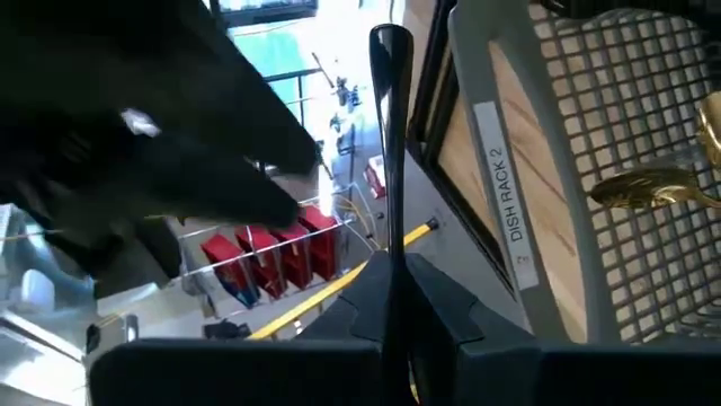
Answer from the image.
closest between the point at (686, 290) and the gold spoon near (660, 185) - the gold spoon near (660, 185)
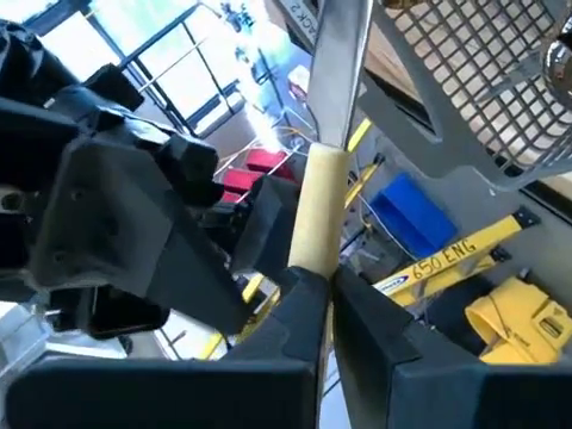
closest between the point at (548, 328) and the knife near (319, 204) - the knife near (319, 204)
